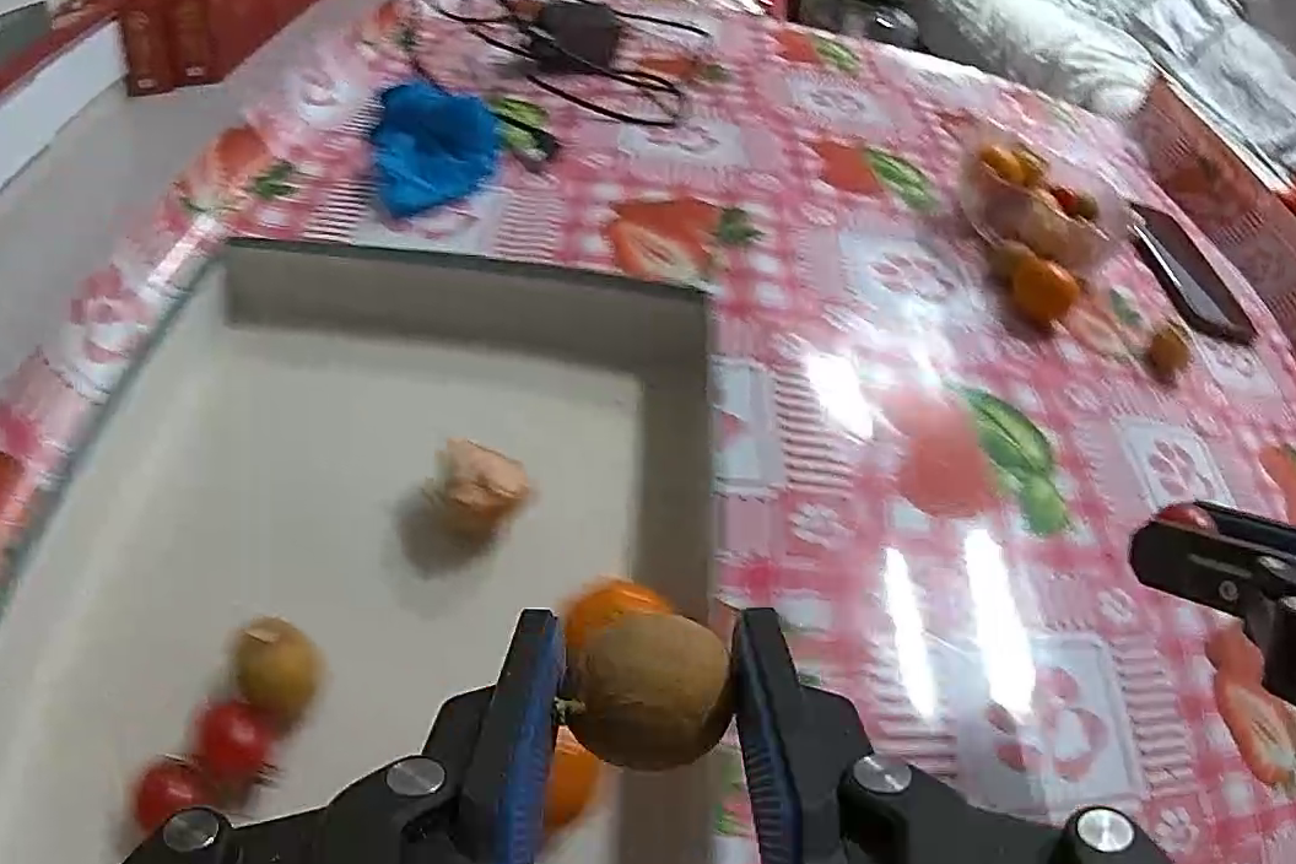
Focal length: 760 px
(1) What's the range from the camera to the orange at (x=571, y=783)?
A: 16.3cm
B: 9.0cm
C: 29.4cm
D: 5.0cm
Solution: A: 16.3cm
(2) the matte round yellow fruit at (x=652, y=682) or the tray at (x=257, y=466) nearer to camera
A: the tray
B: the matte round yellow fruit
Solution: B: the matte round yellow fruit
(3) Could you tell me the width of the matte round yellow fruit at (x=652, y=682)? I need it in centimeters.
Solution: 2.3cm
